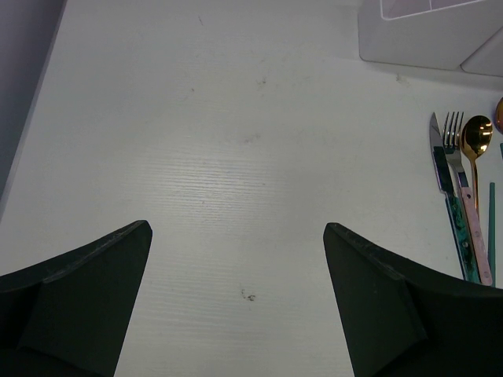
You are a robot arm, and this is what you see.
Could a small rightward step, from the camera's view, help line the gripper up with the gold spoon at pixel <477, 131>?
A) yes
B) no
A)
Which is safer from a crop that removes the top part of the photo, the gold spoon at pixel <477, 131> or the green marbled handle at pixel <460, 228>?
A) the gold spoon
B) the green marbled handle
B)
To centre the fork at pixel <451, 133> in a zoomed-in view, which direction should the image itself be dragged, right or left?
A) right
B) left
B)
